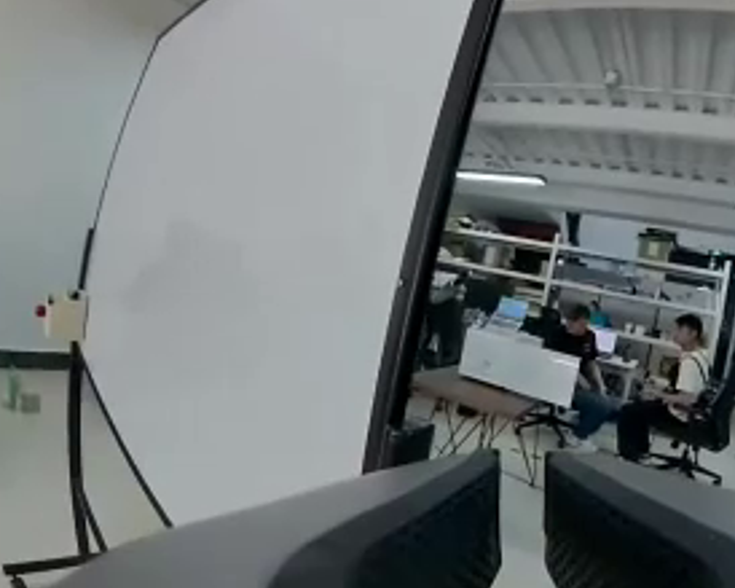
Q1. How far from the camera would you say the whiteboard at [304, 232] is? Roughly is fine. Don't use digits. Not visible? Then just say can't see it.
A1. thirty-six centimetres

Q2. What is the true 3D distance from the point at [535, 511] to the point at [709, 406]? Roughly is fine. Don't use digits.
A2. one hundred forty-seven centimetres

